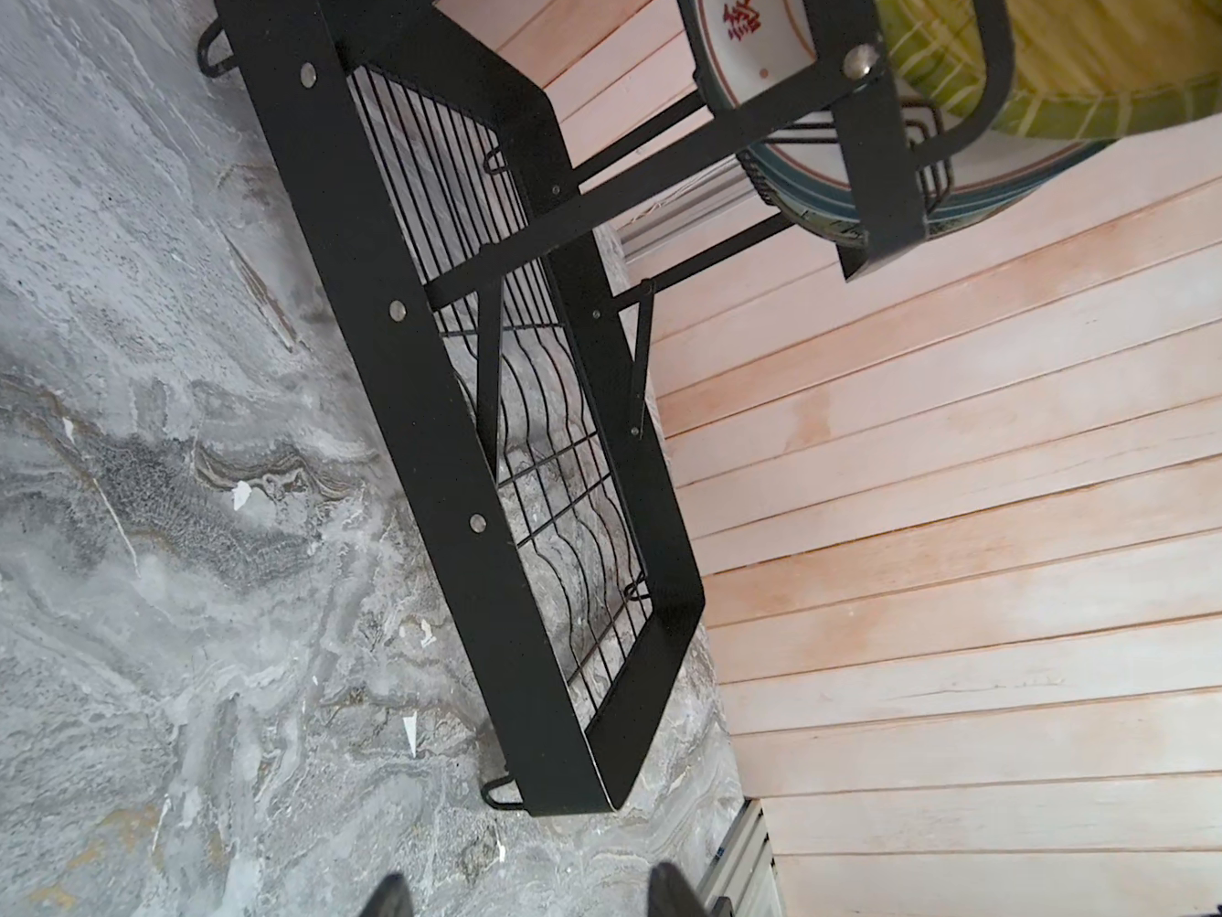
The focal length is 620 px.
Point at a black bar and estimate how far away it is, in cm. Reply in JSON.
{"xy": [813, 85], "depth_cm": 19.2}
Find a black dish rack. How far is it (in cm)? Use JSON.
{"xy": [533, 458], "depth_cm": 42.8}
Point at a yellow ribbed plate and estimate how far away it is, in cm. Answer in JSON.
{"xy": [1136, 58], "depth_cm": 18.5}
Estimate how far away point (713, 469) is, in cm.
82.9
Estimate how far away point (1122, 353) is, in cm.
63.1
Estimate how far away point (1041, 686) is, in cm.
67.1
